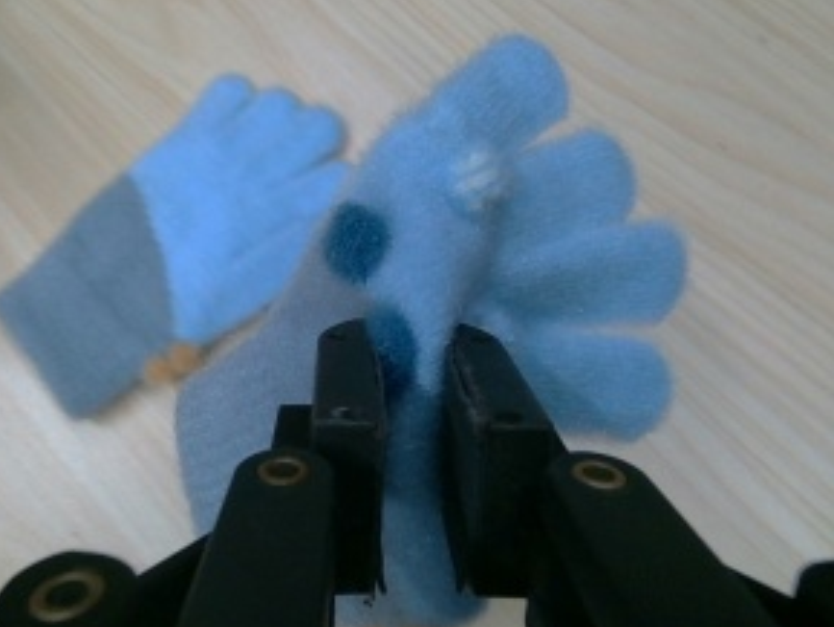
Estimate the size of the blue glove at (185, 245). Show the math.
True span: about 13.5 cm
Endpoints: (45, 380), (327, 110)
Span in the image = sqrt((327 - 45)^2 + (380 - 110)^2) = 390 px
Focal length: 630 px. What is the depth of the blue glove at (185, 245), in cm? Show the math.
Depth = focal length * true span / span in the image = 630 * 13.5 / 390 = 21.8 cm
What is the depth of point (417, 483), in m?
0.083
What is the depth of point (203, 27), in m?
0.252
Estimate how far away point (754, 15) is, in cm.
23.5
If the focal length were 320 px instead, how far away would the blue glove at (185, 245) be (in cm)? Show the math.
Depth = focal length * true span / span in the image = 320 * 13.5 / 390 = 11.1 cm
